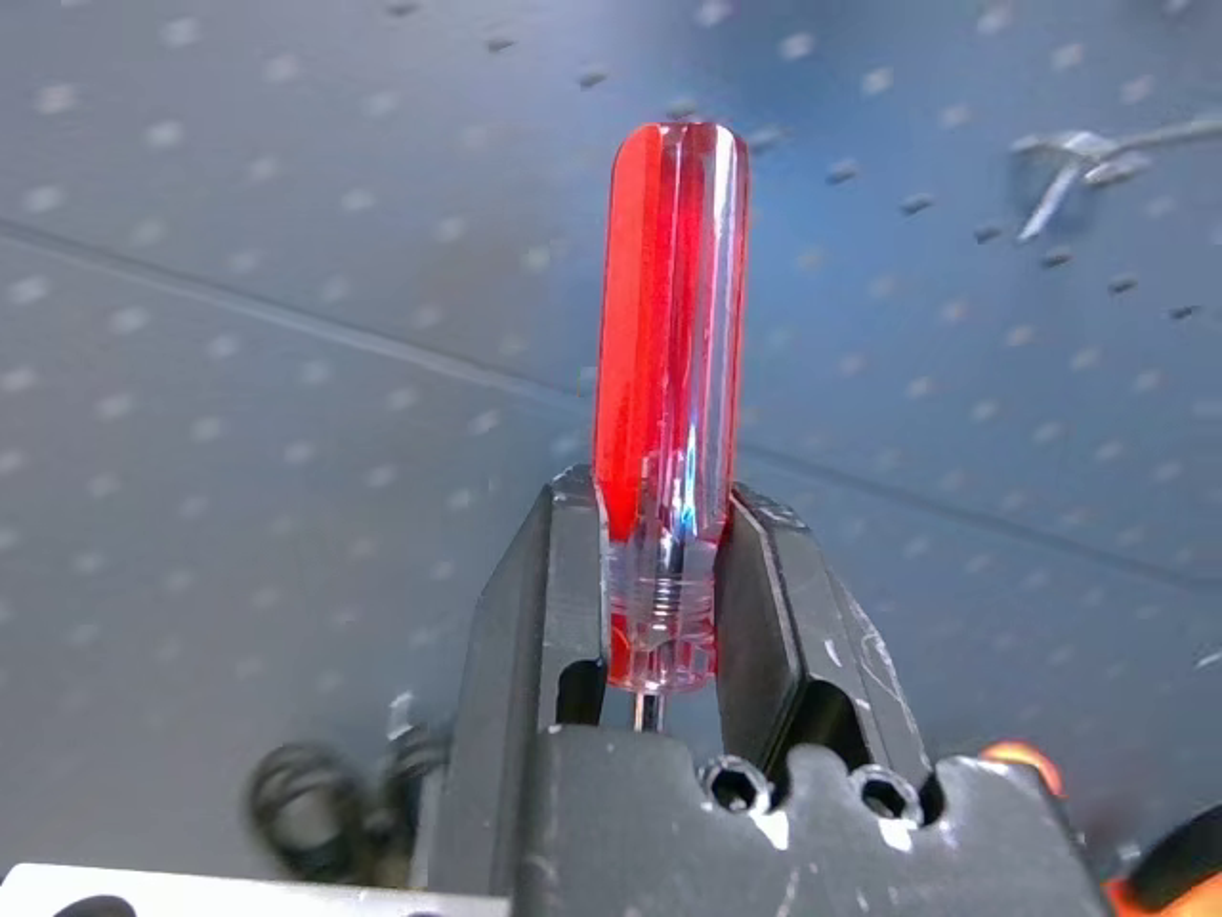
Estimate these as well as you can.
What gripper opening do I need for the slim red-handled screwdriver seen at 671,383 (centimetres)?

2.2 centimetres

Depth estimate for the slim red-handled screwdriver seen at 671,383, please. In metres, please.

0.114 metres

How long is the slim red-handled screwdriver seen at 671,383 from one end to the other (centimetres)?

8.8 centimetres

